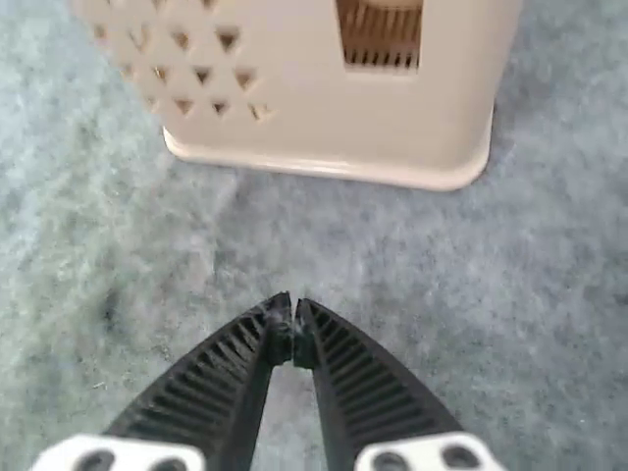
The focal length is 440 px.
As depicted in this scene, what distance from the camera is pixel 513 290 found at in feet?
0.49

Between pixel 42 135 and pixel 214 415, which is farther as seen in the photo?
pixel 42 135

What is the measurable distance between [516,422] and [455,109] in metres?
0.10

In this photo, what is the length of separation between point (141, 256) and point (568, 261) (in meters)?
0.16

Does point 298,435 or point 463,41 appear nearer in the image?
point 463,41

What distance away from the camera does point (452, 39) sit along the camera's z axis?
0.11 metres

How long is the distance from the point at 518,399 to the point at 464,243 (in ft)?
0.17

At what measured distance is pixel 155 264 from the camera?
0.600 ft

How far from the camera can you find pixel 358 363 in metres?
0.10

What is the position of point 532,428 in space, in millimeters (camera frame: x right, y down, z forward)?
(66, 58, 133)

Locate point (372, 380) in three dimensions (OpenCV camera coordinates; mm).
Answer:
(14, 32, 98)

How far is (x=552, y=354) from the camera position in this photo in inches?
5.52

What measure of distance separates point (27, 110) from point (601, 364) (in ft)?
0.93

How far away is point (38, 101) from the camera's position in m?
0.24

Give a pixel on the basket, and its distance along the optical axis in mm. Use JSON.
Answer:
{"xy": [324, 109], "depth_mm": 152}

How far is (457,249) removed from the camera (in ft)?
0.52

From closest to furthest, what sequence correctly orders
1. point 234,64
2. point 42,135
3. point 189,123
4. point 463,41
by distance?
1. point 463,41
2. point 234,64
3. point 189,123
4. point 42,135

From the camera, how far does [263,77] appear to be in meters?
0.14
